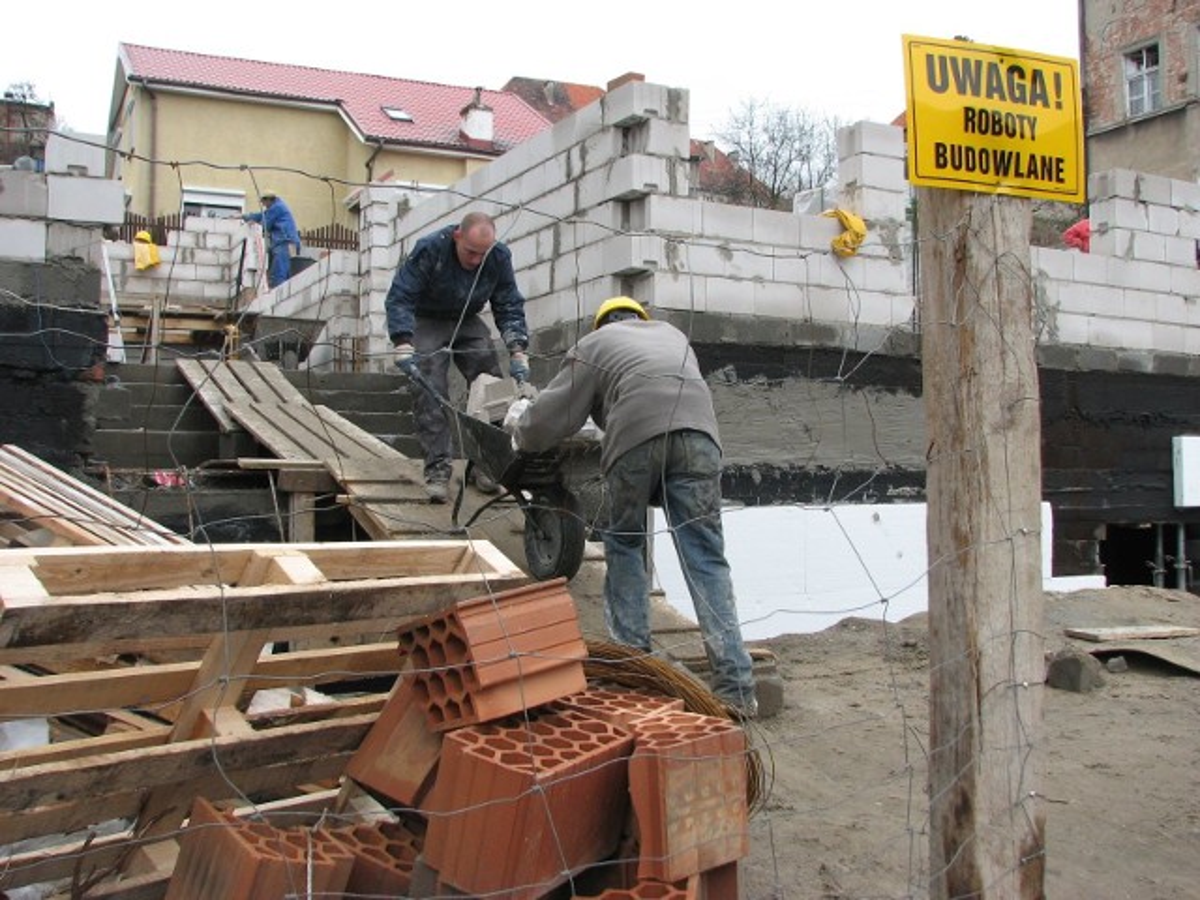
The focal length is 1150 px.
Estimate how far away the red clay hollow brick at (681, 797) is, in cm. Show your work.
Endpoints: (681, 712), (681, 881)
Physical size ≈ 39.1 cm
Size in pixels = 881 - 712 = 169 px
Distance from the camera = focal length · physical size / size in pixels = 1150 · 39.1 / 169 = 266.1 cm
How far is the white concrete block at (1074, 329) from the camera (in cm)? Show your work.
Endpoints: (1055, 329), (1090, 329)
Physical size ≈ 28.1 cm
Size in pixels = 1090 - 1055 = 35 px
Distance from the camera = focal length · physical size / size in pixels = 1150 · 28.1 / 35 = 923.3 cm
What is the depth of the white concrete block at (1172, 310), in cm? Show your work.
Endpoints: (1152, 305), (1196, 308)
Physical size ≈ 37.4 cm
Size in pixels = √((1196 - 1152)² + (308 - 305)²) = 44 px
Distance from the camera = focal length · physical size / size in pixels = 1150 · 37.4 / 44 = 977.5 cm
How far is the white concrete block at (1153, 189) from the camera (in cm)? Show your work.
Endpoints: (1135, 189), (1171, 189)
Physical size ≈ 30.7 cm
Size in pixels = 1171 - 1135 = 36 px
Distance from the camera = focal length · physical size / size in pixels = 1150 · 30.7 / 36 = 980.7 cm
